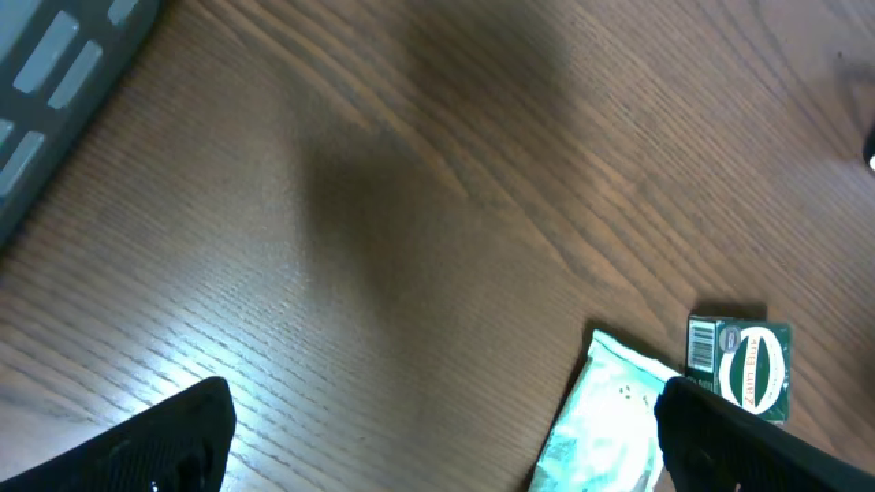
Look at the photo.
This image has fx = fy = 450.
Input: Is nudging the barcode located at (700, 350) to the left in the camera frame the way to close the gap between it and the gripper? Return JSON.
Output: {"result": "yes"}
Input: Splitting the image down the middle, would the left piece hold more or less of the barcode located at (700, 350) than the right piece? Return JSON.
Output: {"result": "less"}
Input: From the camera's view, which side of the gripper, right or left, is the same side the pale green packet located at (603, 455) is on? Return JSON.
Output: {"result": "right"}
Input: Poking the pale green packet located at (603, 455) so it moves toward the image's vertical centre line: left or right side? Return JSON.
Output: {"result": "right"}
